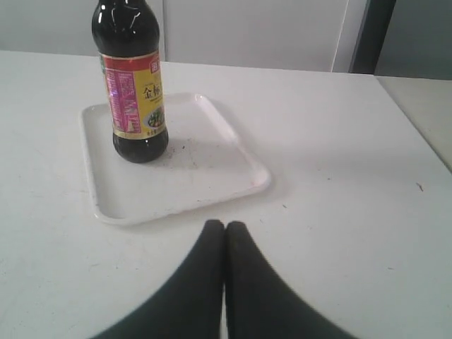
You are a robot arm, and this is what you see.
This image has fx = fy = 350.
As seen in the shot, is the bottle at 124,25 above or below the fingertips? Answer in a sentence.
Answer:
In the shot, the bottle at 124,25 is above the fingertips.
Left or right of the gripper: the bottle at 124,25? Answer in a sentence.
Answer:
For alignment with the bottle at 124,25, the direction of travel is left.
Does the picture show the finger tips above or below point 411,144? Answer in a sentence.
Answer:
In the picture, the finger tips are below point 411,144.
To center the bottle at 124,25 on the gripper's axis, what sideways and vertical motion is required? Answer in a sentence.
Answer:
The in-plane displacement from the gripper axis to the bottle at 124,25 amounts to 0.09 meters to the left and 0.07 meters up.
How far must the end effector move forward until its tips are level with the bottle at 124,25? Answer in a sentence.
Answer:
The fingertips would come level with the bottle at 124,25 after a forward move of 0.24 meters.
